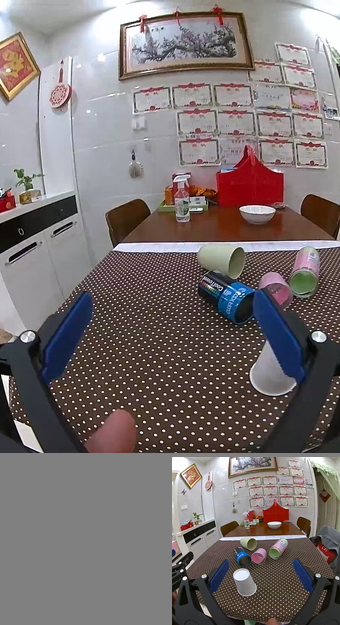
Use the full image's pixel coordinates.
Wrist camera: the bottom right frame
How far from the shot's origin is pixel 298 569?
0.296 ft

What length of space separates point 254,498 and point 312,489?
1.166 metres

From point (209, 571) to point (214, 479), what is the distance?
1.885 m

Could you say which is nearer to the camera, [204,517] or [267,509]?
[267,509]

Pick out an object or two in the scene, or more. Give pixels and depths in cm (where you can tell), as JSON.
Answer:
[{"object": "red bag", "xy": [275, 513], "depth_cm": 116.0}, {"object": "spray bottle", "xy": [247, 521], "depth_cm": 98.0}, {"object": "pale green cup", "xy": [248, 543]}, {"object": "pink cup", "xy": [259, 555], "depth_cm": 39.1}, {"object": "white bowl", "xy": [274, 524]}, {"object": "blue-black can-like cup", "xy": [242, 557], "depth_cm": 36.9}]

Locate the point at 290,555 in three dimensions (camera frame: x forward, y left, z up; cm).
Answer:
(40.9, -19.3, -8.5)

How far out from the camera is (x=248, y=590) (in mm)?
227

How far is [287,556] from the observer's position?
0.413 m

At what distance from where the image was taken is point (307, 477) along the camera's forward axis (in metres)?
0.897

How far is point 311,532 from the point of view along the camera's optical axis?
53.50 inches

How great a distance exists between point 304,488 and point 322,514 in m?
1.271

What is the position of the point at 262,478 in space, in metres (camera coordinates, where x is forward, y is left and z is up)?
(1.104, -0.100, 1.115)

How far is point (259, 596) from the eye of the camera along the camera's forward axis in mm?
229

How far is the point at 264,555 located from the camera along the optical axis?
381 millimetres

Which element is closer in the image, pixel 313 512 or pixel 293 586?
pixel 293 586

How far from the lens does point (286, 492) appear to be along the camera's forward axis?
3.770ft

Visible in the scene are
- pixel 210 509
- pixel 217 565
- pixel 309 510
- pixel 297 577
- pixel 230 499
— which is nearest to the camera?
pixel 297 577

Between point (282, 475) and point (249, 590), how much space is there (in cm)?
162.1
